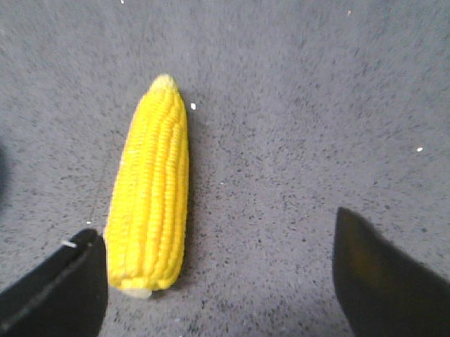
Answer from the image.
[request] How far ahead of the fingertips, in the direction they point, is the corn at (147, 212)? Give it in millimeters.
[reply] Approximately 131 millimeters.
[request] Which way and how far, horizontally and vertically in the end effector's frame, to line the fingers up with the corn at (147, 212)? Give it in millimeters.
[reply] 46 millimeters left, 63 millimeters down.
